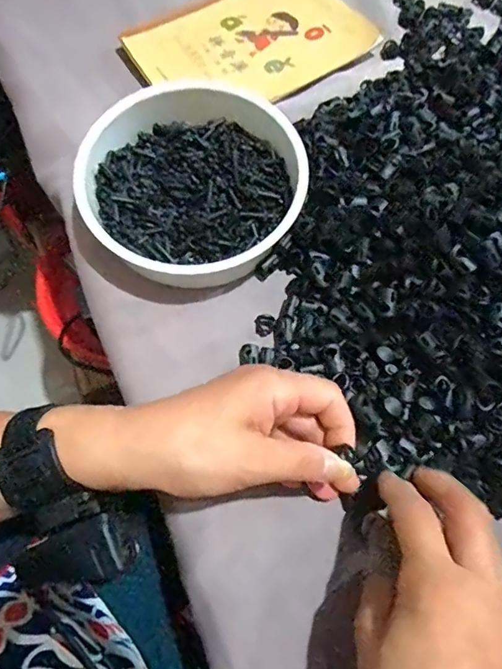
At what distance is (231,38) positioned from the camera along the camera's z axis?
0.458 metres

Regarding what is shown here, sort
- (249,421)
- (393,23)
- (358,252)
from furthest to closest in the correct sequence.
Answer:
1. (393,23)
2. (358,252)
3. (249,421)

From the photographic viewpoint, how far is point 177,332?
0.343 metres

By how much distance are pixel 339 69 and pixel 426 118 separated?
0.117 meters

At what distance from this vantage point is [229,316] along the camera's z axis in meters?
0.355

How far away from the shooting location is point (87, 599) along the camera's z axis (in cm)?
37.8

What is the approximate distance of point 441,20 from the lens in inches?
18.67

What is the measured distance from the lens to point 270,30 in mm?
463

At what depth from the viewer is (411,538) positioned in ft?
0.793

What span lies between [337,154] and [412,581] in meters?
0.288

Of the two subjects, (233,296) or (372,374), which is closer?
(372,374)

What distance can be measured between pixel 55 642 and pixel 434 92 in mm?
480

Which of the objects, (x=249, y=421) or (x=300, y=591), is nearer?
(x=249, y=421)

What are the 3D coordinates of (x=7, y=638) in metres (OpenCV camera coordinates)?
(-0.141, 0.175, 0.287)

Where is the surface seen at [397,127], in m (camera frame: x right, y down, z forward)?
(0.113, -0.159, 0.375)

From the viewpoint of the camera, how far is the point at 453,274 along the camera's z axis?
318 millimetres

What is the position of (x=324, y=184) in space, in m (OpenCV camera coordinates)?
(0.054, -0.111, 0.358)

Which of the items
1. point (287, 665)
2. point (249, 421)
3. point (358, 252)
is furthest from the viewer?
point (358, 252)

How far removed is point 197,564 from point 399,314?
20.4cm

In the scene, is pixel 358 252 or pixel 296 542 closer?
pixel 296 542

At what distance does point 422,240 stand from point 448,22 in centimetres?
29.6

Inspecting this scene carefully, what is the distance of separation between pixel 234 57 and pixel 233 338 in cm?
28.2

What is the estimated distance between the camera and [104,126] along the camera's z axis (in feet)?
1.185
